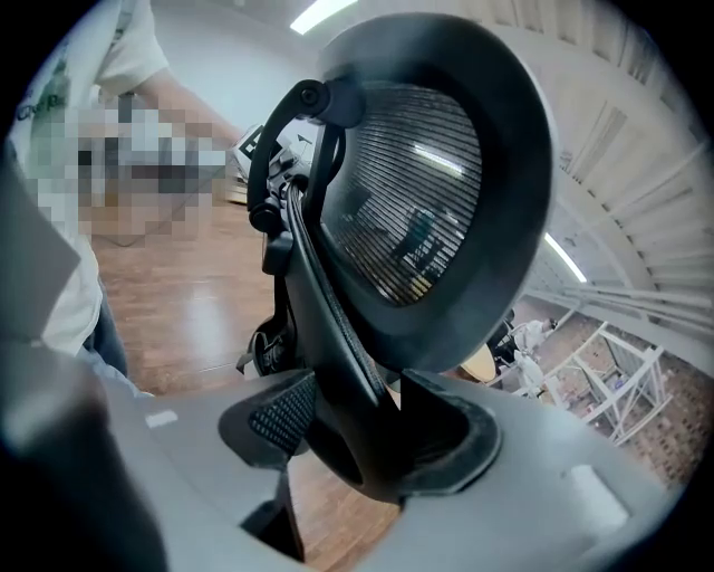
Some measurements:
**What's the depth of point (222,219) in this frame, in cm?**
152.7cm

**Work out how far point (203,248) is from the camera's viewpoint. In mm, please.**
1160mm

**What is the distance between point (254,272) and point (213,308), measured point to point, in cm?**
51.4cm

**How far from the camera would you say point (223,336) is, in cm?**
87.3cm

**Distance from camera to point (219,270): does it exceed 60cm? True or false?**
true

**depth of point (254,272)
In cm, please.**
136.2cm

